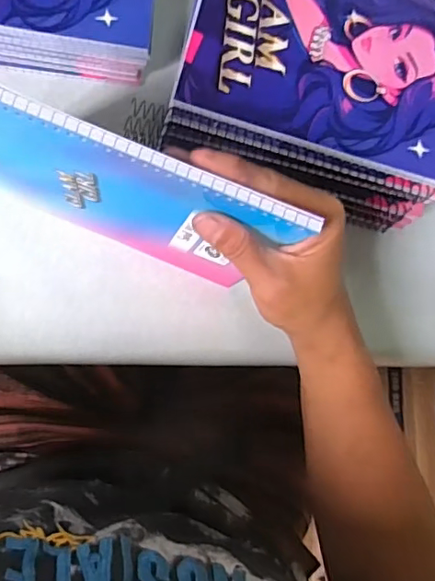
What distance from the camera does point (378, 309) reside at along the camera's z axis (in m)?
0.43

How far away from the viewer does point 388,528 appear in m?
0.33

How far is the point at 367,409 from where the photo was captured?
327 millimetres

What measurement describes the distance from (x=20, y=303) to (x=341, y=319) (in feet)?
0.70

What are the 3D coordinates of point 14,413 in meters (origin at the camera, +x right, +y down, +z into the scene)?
(-0.185, 0.112, 0.449)

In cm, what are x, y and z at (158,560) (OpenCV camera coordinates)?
(-3.2, 14.3, 27.2)

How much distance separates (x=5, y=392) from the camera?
0.46 m

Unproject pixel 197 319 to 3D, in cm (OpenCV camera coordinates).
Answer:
(-1.8, 2.3, 38.9)

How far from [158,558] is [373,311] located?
0.826 ft

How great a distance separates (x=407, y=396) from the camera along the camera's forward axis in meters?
0.83

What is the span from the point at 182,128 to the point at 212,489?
30.6 centimetres

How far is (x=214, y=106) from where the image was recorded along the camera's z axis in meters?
0.35

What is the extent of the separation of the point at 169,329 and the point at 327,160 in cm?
15.8

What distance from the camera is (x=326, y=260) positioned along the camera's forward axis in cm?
29.2

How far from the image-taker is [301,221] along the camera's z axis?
265mm

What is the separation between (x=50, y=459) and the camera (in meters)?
0.43
